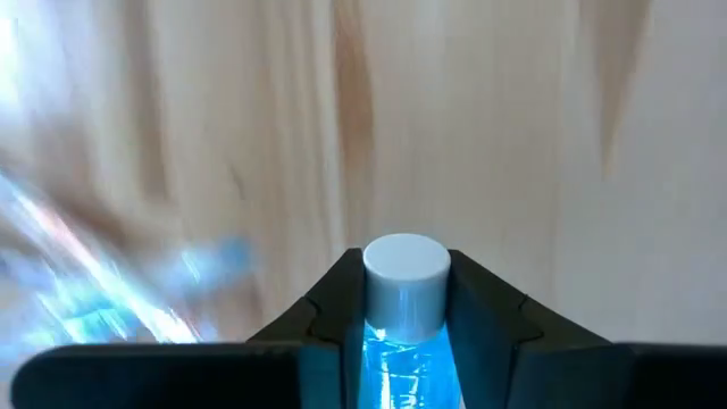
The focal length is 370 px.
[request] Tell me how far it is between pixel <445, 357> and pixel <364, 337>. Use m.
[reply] 0.023 m
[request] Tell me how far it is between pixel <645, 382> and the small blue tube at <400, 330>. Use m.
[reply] 0.061 m
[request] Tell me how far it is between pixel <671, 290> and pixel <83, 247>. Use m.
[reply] 0.277 m
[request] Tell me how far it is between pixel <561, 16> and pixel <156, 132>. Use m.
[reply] 0.186 m
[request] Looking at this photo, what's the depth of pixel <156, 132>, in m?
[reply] 0.180 m
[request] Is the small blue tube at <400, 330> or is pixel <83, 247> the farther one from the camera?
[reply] pixel <83, 247>
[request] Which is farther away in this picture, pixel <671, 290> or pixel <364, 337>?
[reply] pixel <671, 290>
